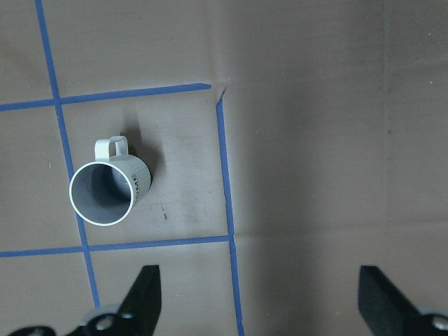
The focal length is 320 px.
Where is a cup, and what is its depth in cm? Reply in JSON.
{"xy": [109, 185], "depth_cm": 43.5}
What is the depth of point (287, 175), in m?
0.41
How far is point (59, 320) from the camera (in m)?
0.51
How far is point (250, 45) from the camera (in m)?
0.38
